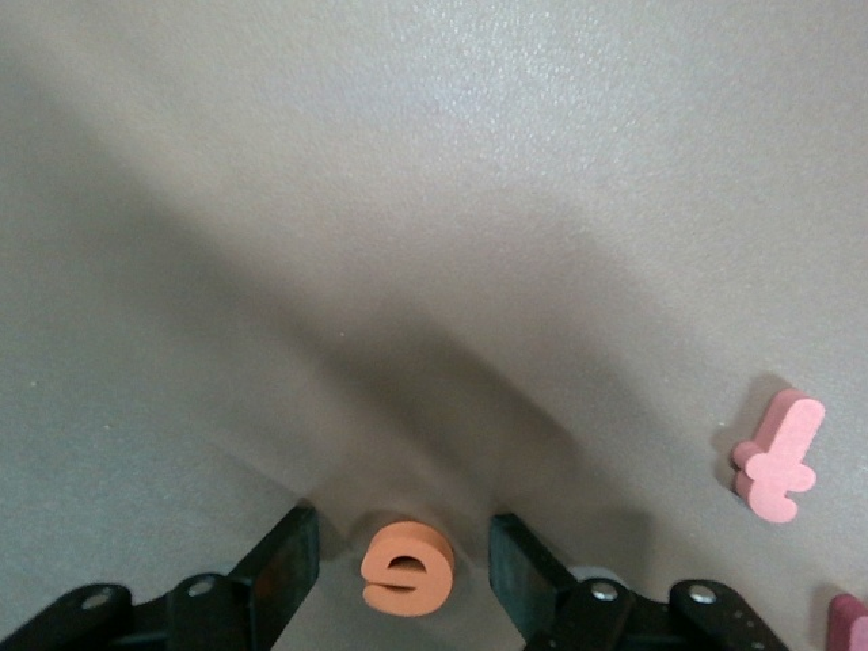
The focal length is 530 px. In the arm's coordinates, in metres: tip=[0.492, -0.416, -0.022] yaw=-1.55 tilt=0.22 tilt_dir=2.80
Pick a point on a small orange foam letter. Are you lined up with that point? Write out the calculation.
Small orange foam letter: pixel (408, 566)
Where the gripper would land: (405, 530)
Offset right in the picture: about 0.004 m
Offset up in the picture: about 0.004 m
Picture right, in the arm's axes = (cos(yaw), sin(yaw)) = (cos(-1.55), sin(-1.55)) = (0.021, -1.000)
Picture up, in the arm's axes = (-sin(yaw), cos(yaw)) = (1.000, 0.021)
Move = offset right * picture right + offset up * picture up = 0.004 * (0.021, -1.000) + 0.004 * (1.000, 0.021) = (0.004, -0.004) m
Target = tip + move = (0.492, -0.416) + (0.004, -0.004) = (0.496, -0.420) m
Distance to move = sqrt(0.004^2 + (-0.004)^2) = 0.006 m
Lined up (within 0.02 m)? 0.006 < 0.02, so yes
